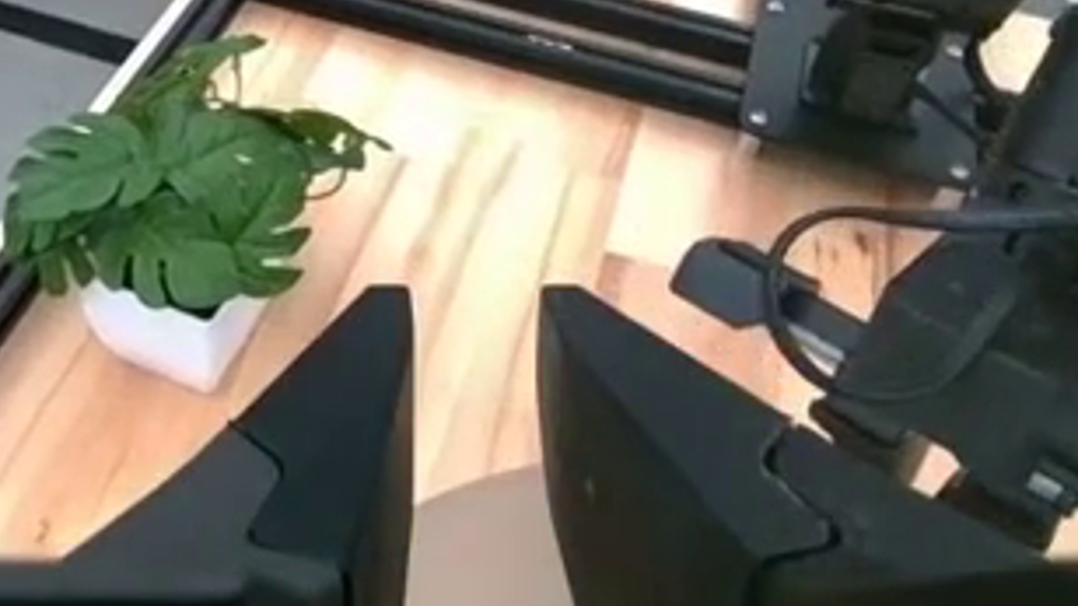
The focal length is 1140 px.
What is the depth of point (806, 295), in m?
0.36
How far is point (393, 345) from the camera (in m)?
0.09
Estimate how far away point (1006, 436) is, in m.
0.28
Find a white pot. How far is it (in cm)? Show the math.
Position in the image: (176, 345)
Opposite edges: (96, 333), (239, 346)
Span in the image = √((239 - 96)² + (346 - 333)²) = 144 px
Physical span ≈ 6.2 cm
Depth = focal length · physical span / span in the image = 1140 · 6.2 / 144 = 49.1 cm
